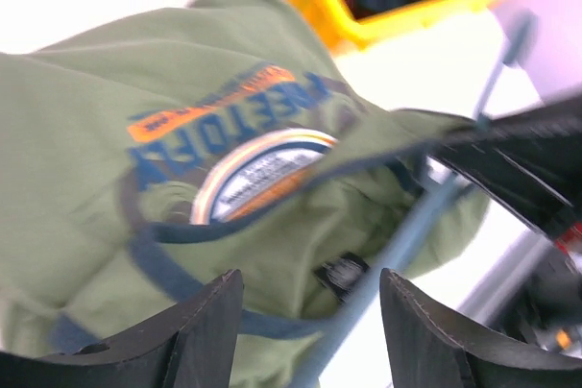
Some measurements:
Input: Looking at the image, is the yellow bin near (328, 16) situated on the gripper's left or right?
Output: Right, I think.
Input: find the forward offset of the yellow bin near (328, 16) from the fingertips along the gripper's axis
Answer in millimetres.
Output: Roughly 273 millimetres ahead of the tips.
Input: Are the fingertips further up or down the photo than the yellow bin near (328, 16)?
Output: In the photo, the fingertips appear further down.
